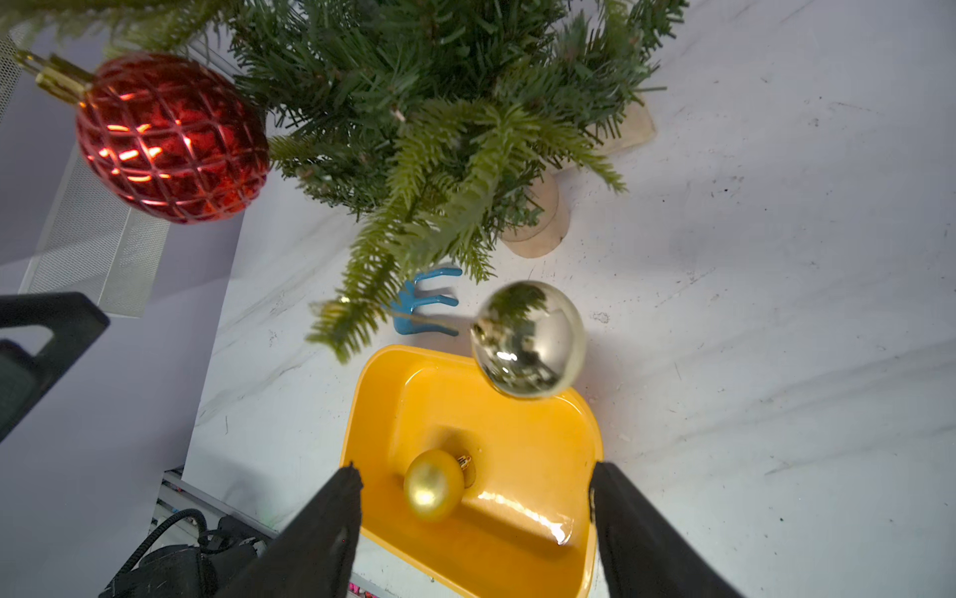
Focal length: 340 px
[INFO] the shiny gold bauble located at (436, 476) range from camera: 12.8 inches
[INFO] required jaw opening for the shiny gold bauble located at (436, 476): 2.3 inches
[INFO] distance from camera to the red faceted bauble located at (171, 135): 4.7 inches
